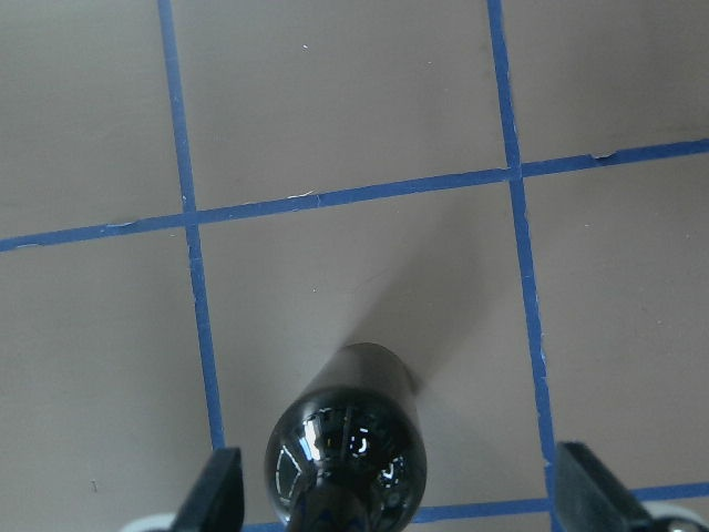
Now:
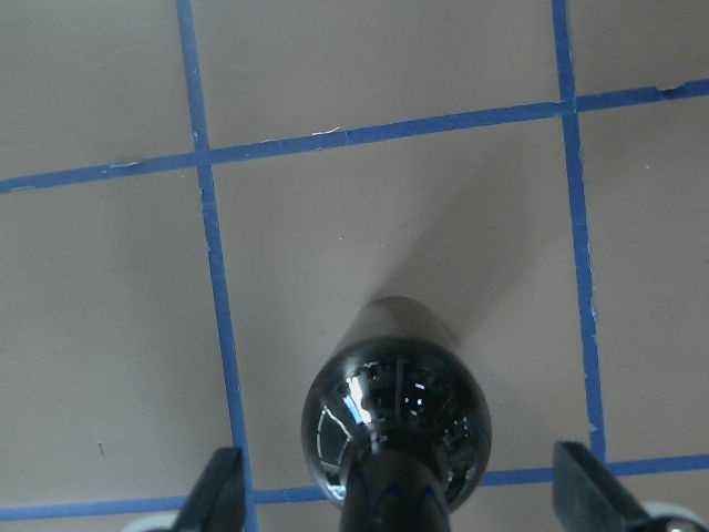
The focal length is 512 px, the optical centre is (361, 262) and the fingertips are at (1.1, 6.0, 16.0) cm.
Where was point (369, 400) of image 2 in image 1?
[320, 441]
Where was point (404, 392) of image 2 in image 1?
[350, 435]
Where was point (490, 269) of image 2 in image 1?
[448, 317]
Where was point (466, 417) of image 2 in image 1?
[403, 457]
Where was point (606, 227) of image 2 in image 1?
[552, 279]
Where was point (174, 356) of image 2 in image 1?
[163, 399]
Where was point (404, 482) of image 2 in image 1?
[336, 511]
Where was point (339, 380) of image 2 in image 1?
[297, 423]
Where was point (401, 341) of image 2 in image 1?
[351, 391]
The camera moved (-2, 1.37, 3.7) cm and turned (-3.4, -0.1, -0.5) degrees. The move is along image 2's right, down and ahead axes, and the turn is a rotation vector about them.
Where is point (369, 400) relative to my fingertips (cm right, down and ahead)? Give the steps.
Match in image 1: (320, 441)
Lens distortion: small
With the camera's turn undone = (320, 441) rotated by (3.4, 0.1, 0.5) degrees = (320, 407)
Shift in x = 320 - 369 = -49 px
Pixels from centre = 320 - 361 = -41 px
Depth = (focal length * move right - pixels from centre * move ahead) / shift = (512 * (-2) - (-41) * 3.7) / (-49) = (-1024 - (-151.7)) / (-49) = -872.3 / (-49) = 17.8 cm
Right of the camera = (x - centre x) * depth / focal length = (369 - 361) * 17.8 / 512 = 0.3 cm
Down from the camera = (y - centre y) * depth / focal length = (400 - 262) * 17.8 / 512 = 4.8 cm
Offset = (right, down, depth) - fingertips = (0.3, 4.8, 17.8) - (1.1, 6.0, 16.0) = (-0.8, -1.2, 1.8) cm
Between the fingers? no
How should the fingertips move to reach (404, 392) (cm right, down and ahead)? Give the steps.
Match in image 1: (350, 435)
Lens distortion: small
With the camera's turn undone = (350, 435) rotated by (3.4, 0.1, 0.5) degrees = (350, 402)
Shift in x = 350 - 404 = -54 px
Pixels from centre = 350 - 361 = -11 px
Depth = (focal length * move right - pixels from centre * move ahead) / shift = (512 * (-2) - (-11) * 3.7) / (-54) = (-1024 - (-40.7)) / (-54) = -983.3 / (-54) = 18.2 cm
Right of the camera = (x - centre x) * depth / focal length = (404 - 361) * 18.2 / 512 = 1.5 cm
Down from the camera = (y - centre y) * depth / focal length = (392 - 262) * 18.2 / 512 = 4.6 cm
Offset = (right, down, depth) - fingertips = (1.5, 4.6, 18.2) - (1.1, 6.0, 16.0) = (0.4, -1.4, 2.2) cm
Between the fingers? no
